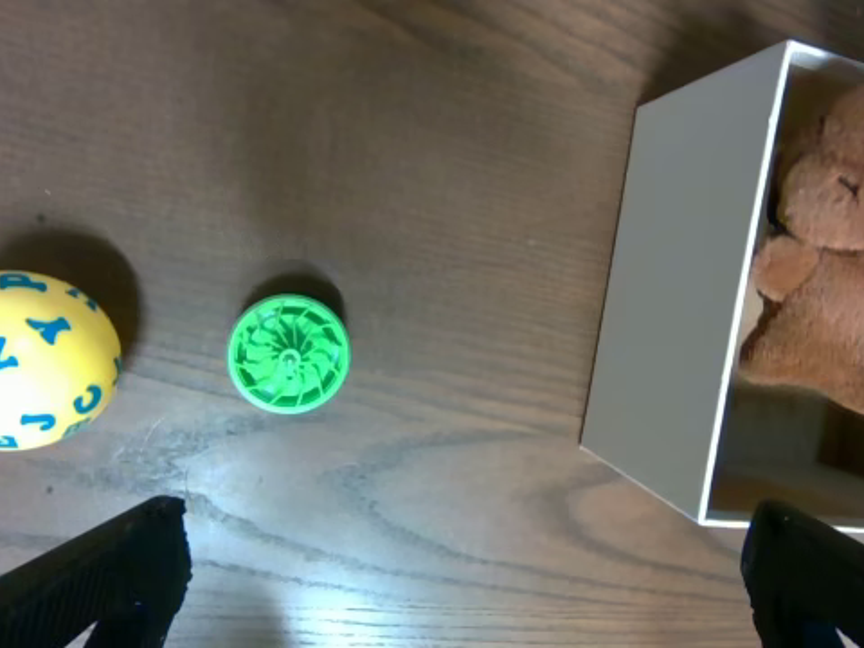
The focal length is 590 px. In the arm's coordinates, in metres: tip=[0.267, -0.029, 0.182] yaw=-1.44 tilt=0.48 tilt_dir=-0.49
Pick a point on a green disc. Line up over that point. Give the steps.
Green disc: at (287, 353)
Where the gripper would land: (343, 374)
Offset right in the image ≈ -0.024 m
Offset up in the image ≈ 0.009 m
Image right, in the arm's axes = (cos(yaw), sin(yaw)) = (cos(-1.44), sin(-1.44)) = (0.130, -0.991)
Image up, in the arm's axes = (-sin(yaw), cos(yaw)) = (0.991, 0.130)
Move = offset right * image right + offset up * image up = -0.024 * (0.130, -0.991) + 0.009 * (0.991, 0.130) = (0.006, 0.025) m
New position = tip + move = (0.267, -0.029) + (0.006, 0.025) = (0.273, -0.004) m
Length of the move = sqrt(0.006^2 + 0.025^2) = 0.026 m
Lined up before the move (within 0.02 m)? 0.026 >= 0.02, so no
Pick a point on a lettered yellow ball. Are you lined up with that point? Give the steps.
Lettered yellow ball: at (8, 362)
Where the gripper would land: (343, 374)
Offset right in the image ≈ -0.112 m
Offset up in the image ≈ 0.013 m
Image right, in the arm's axes = (cos(yaw), sin(yaw)) = (cos(-1.44), sin(-1.44)) = (0.130, -0.991)
Image up, in the arm's axes = (-sin(yaw), cos(yaw)) = (0.991, 0.130)
Move = offset right * image right + offset up * image up = -0.112 * (0.130, -0.991) + 0.013 * (0.991, 0.130) = (-0.002, 0.113) m
New position = tip + move = (0.267, -0.029) + (-0.002, 0.113) = (0.265, 0.084) m
Length of the move = sqrt((-0.002)^2 + 0.113^2) = 0.113 m
Lined up (within 0.02 m)? 0.113 >= 0.02, so no
